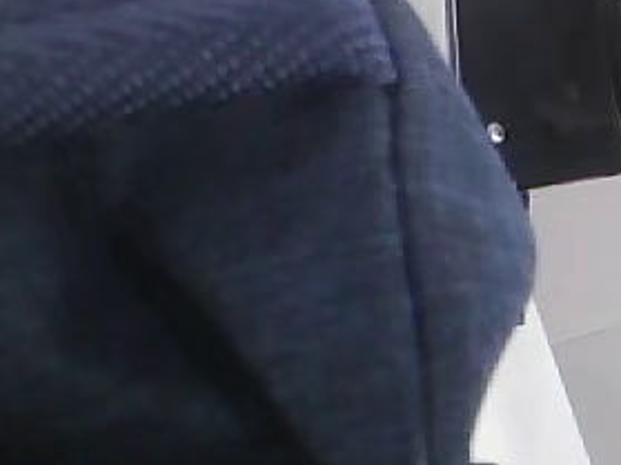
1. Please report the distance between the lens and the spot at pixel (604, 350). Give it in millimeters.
1049
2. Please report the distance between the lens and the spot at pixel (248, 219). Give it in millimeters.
95
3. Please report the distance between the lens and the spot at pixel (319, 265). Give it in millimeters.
93
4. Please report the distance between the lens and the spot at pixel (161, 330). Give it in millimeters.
100
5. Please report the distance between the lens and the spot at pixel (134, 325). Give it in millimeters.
100
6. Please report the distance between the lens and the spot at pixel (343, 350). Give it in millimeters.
92
